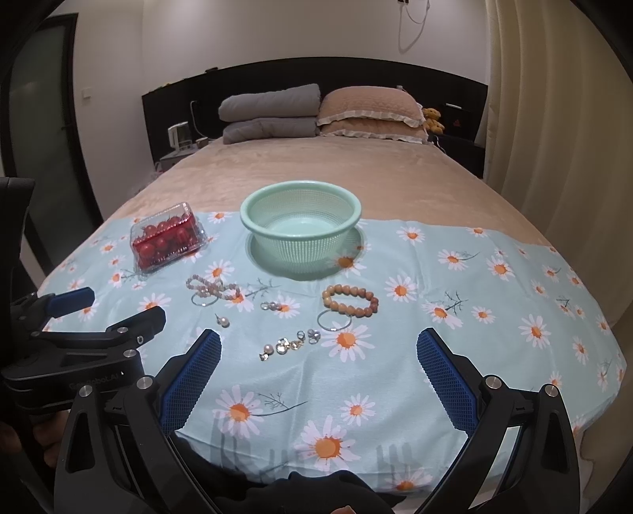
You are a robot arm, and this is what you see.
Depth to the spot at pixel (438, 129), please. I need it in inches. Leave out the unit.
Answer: 55.3
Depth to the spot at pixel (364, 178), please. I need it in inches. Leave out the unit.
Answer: 28.4
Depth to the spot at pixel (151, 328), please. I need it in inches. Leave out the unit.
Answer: 4.8
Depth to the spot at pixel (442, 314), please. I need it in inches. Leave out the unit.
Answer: 12.3
